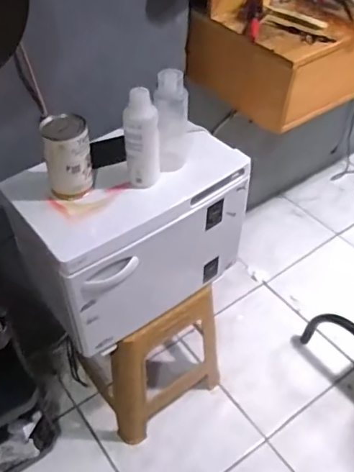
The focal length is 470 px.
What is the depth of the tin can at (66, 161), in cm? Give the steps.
Opposite edges: (61, 113), (74, 198)
Actual size ≈ 16.4 cm
Size in the image = √((74 - 61)² + (198 - 113)²) = 86 px
Depth = focal length · actual size / size in the image = 470 · 16.4 / 86 = 89.6 cm
